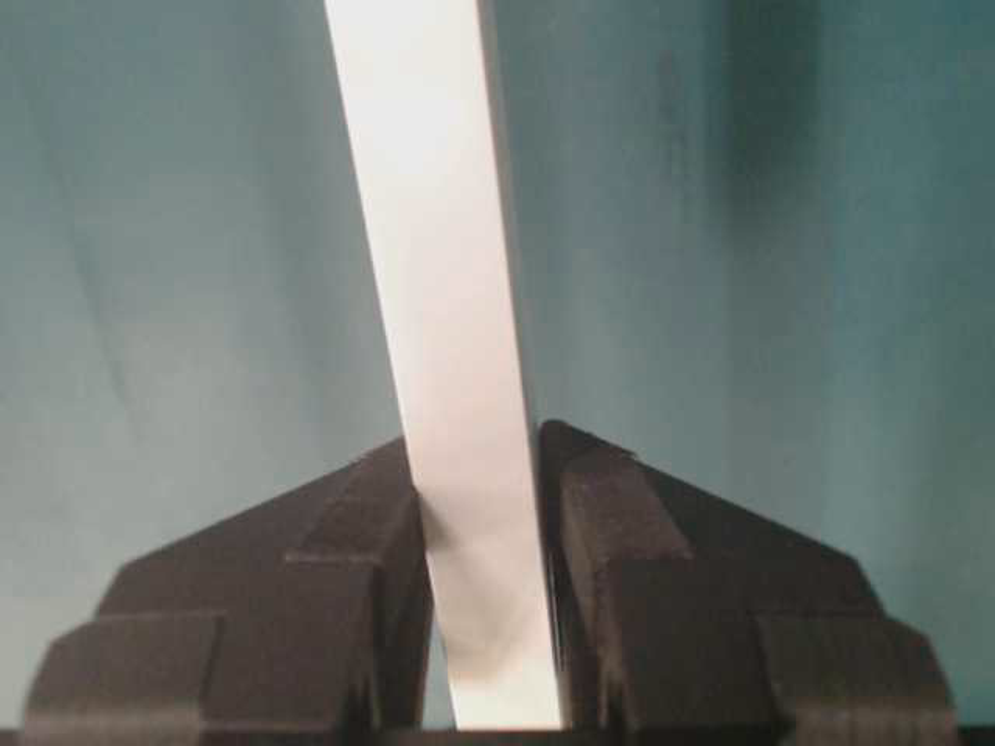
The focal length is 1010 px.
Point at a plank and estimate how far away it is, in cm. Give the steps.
Position in the image: (453, 359)
Endpoints: (393, 371), (517, 353)
Size in the image = sqrt((517 - 393)**2 + (371 - 353)**2) = 125 px
Actual size ~ 1.5 cm
Depth = focal length * actual size / size in the image = 1010 * 1.5 / 125 = 12.1 cm
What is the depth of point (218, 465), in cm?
38.2
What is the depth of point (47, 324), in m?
0.361
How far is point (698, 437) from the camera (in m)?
0.362
